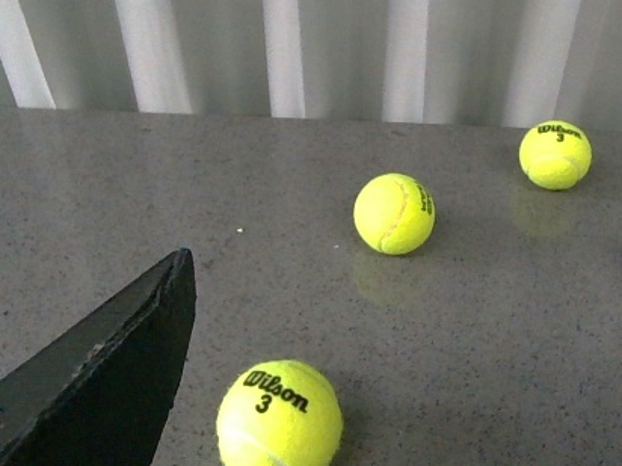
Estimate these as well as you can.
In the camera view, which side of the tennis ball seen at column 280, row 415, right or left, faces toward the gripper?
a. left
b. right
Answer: b
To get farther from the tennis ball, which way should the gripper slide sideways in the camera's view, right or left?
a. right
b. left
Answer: a
